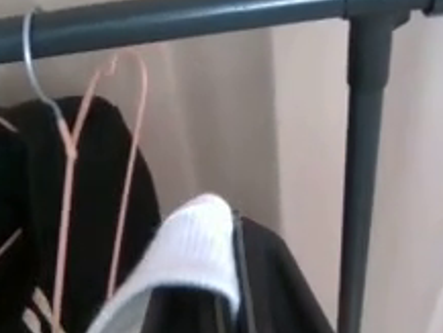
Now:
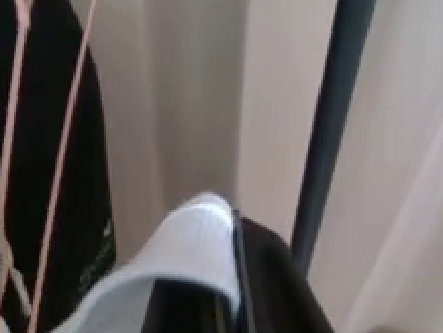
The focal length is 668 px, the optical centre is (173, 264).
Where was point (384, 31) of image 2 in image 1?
[410, 104]
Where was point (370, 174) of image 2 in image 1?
[416, 233]
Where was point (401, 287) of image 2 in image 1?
out of view
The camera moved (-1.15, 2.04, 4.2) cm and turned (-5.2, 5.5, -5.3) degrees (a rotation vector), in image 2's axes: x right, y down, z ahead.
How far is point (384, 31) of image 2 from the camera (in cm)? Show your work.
In image 1: (410, 104)
Lens distortion: small
Without the rotation = (410, 104) rotated by (5.2, -5.5, 5.3) degrees = (361, 64)
Disparity in y = 64 - 31 = 33 px
Pixels from centre = 64 - 264 = -200 px
Depth = (focal length × move down - pixels from centre × move ahead) / disparity = (668 × 2.04 - (-200) × 4.2) / 33 = (1362.72 - (-840)) / 33 = 2202.72 / 33 = 66.7 cm
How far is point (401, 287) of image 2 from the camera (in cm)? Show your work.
In image 1: out of view, so can't triangulate
Estimated depth ≈ 107.5 cm
